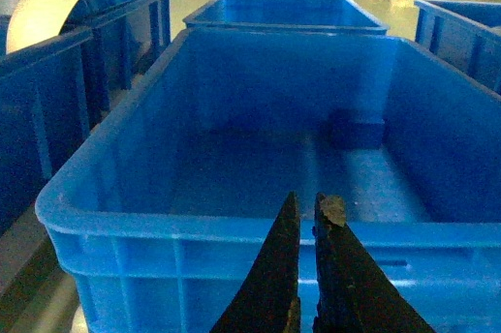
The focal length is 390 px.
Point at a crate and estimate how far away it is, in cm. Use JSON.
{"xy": [266, 13], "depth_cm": 98.3}
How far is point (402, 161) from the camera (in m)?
0.525
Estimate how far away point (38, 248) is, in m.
0.351
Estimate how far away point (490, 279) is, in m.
0.174
